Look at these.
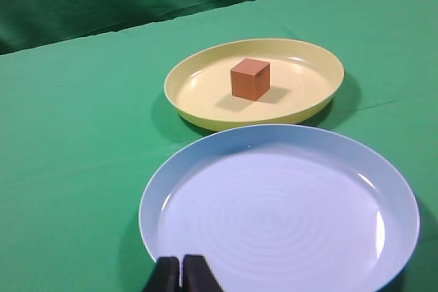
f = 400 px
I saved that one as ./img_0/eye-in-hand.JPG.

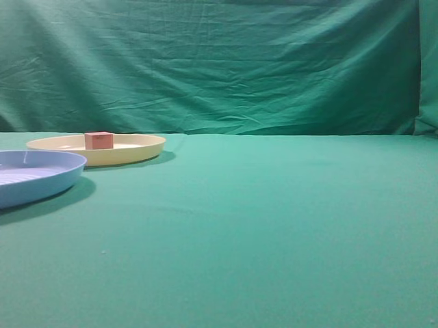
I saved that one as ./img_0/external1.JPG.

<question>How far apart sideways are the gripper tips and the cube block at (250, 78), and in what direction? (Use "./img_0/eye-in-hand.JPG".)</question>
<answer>Right by 7.8 cm.</answer>
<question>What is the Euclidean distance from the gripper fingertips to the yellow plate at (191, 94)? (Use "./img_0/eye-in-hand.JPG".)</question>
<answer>39.2 cm.</answer>
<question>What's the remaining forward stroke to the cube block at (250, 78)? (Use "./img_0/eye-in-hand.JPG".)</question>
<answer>35.2 cm.</answer>
